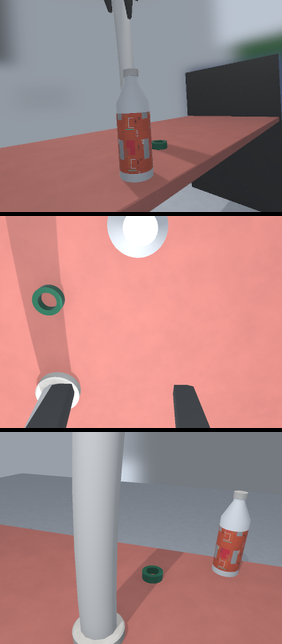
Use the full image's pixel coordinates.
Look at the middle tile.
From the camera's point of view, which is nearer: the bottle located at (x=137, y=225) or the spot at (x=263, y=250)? The bottle located at (x=137, y=225)
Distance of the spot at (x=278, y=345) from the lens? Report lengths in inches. About 19.7 inches
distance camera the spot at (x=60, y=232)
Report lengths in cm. About 39.7 centimeters
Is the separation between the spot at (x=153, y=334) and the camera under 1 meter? Yes
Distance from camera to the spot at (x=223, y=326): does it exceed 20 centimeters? Yes
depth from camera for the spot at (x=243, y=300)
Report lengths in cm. About 45.8 centimeters
